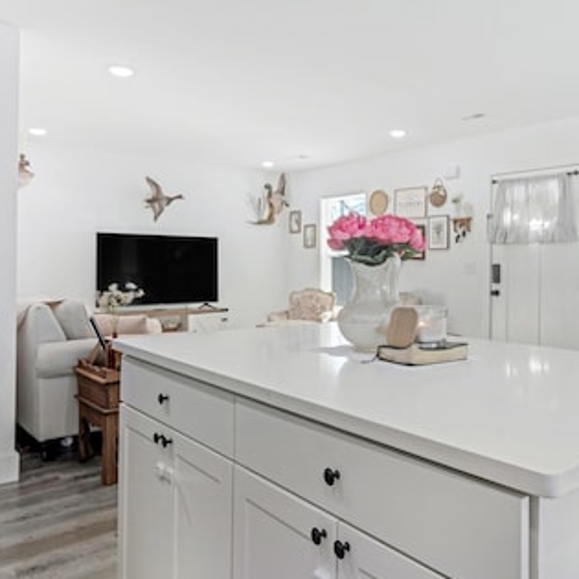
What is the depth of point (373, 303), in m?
1.64
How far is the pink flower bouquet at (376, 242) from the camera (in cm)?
164.0
